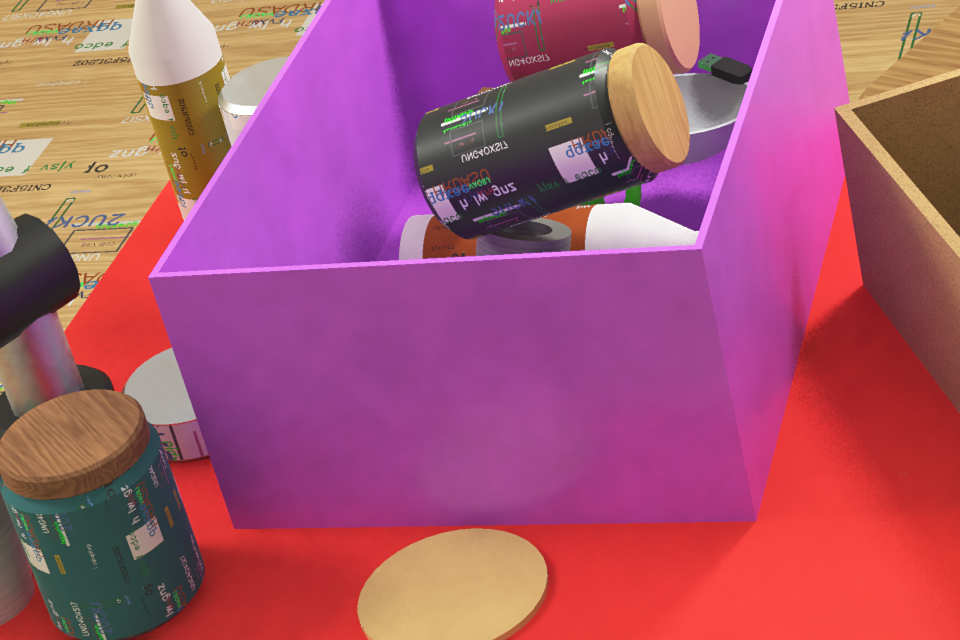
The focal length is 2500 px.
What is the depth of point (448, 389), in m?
1.312
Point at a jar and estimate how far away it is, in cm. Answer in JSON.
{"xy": [551, 140], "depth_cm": 134.3}
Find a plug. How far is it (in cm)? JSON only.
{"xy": [726, 68], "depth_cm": 155.6}
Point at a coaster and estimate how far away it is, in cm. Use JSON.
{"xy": [455, 588], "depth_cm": 131.3}
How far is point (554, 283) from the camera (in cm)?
125.6
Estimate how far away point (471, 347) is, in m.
1.293
